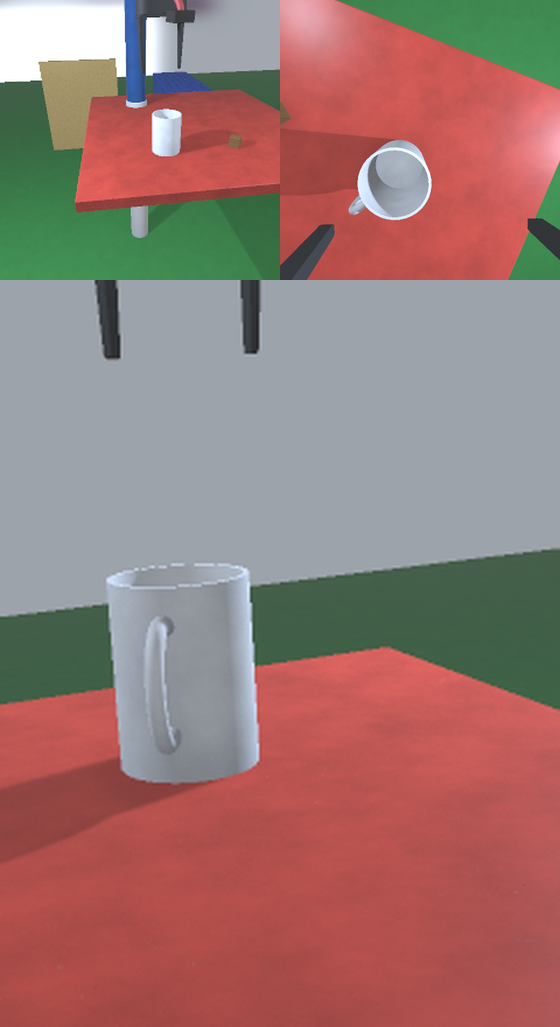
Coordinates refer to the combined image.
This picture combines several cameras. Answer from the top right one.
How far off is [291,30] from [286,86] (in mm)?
83

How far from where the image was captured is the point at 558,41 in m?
1.054

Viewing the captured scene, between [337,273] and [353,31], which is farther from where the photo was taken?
[337,273]

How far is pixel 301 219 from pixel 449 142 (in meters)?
0.263

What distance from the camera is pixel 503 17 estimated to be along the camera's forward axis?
103.2 cm

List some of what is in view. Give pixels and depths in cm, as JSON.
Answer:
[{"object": "mug", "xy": [393, 182], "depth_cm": 32.7}]

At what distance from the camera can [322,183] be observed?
1.070 ft

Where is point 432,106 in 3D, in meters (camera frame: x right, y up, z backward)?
(0.019, 0.052, -0.326)

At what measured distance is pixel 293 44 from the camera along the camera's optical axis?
30.9cm

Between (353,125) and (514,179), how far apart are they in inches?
10.44

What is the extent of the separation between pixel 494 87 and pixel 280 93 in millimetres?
326

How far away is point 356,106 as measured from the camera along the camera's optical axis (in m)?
0.320

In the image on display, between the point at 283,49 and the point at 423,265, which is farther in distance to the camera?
the point at 423,265

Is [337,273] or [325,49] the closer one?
[325,49]

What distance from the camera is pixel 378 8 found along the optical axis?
3.278 ft

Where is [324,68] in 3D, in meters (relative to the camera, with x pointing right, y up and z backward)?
(-0.143, 0.108, -0.313)

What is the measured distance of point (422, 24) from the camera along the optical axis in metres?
1.015

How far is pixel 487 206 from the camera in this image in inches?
13.46
